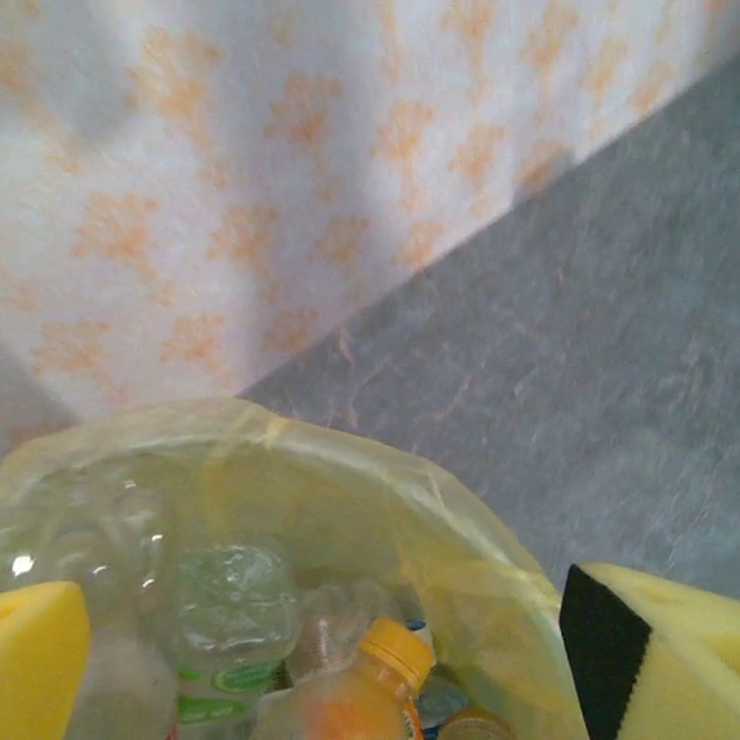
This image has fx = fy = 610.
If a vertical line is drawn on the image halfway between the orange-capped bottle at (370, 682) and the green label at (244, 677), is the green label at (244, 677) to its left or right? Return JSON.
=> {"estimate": "left"}
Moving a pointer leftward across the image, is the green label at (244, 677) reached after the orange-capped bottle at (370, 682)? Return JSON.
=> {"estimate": "yes"}
